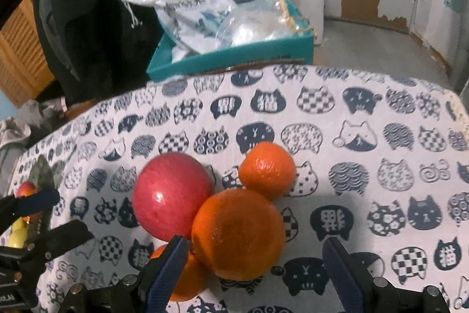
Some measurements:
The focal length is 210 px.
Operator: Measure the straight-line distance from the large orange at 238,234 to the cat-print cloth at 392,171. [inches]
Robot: Around 6.3 in, point to point.
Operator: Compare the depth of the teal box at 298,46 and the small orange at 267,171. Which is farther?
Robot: Probably the teal box.
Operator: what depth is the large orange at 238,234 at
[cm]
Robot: The depth is 12.4 cm.
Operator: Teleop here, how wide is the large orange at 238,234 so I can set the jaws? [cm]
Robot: Looks like 6.4 cm.
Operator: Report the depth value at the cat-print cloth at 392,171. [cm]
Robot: Maybe 17.0 cm.
